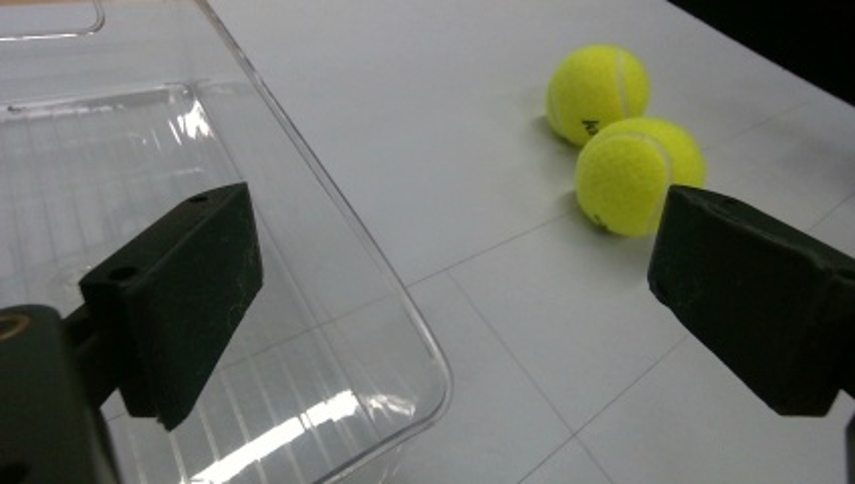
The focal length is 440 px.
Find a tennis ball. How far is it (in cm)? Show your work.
Pixel: (642, 156)
Opposite edges: (590, 216), (680, 130)
Size in pixels = √((680 - 590)² + (216 - 130)²) = 124 px
Actual size ≈ 6.3 cm
Depth = focal length · actual size / size in pixels = 440 · 6.3 / 124 = 22.4 cm
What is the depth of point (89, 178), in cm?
20.3
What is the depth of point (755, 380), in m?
0.070
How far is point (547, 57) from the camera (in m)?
0.397
